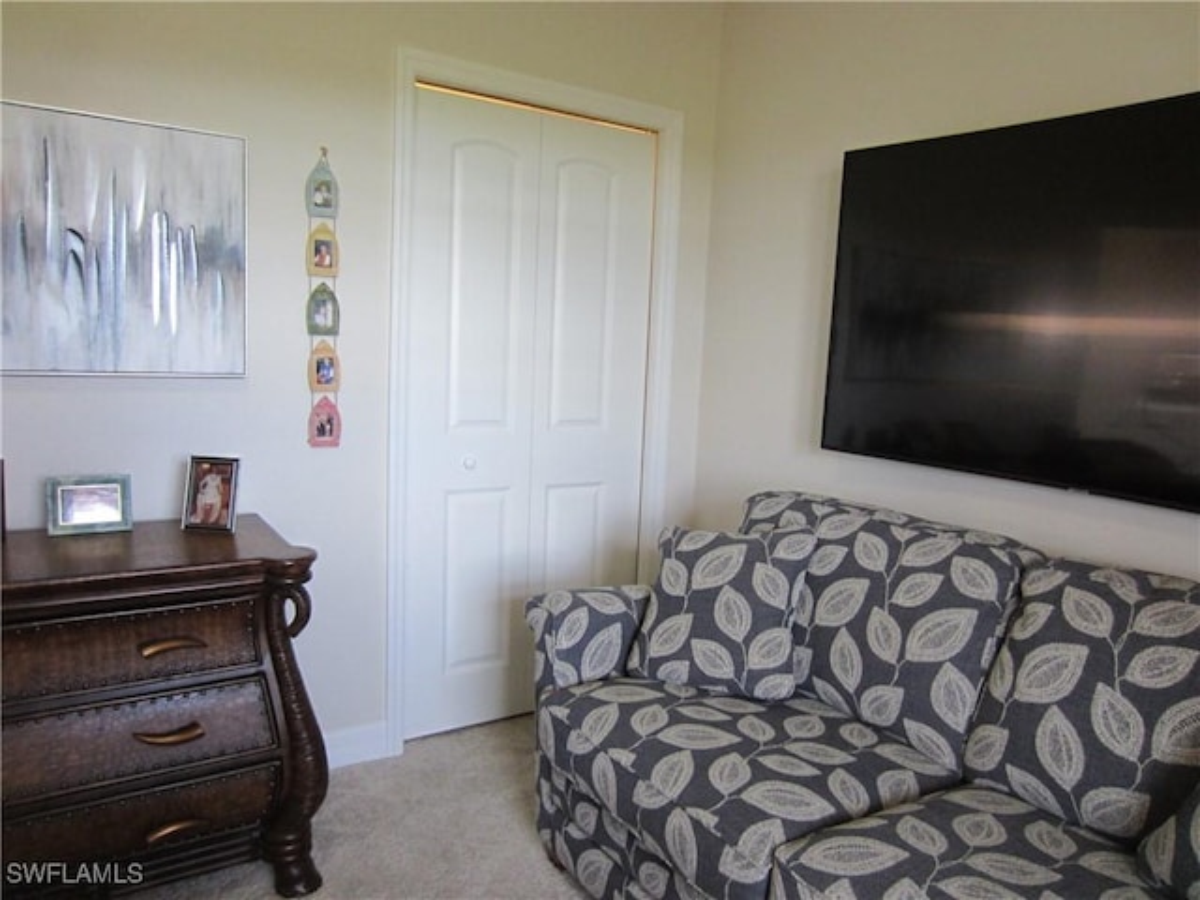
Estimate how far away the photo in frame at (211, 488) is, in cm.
220.7
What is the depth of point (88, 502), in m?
2.074
